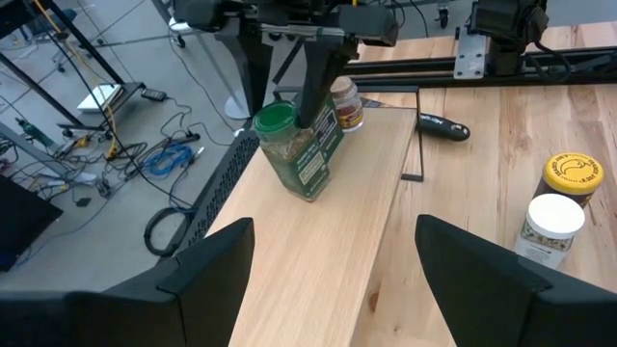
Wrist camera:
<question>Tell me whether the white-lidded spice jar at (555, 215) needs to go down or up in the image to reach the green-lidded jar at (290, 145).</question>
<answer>up</answer>
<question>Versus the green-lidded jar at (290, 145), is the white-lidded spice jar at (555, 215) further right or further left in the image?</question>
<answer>right</answer>
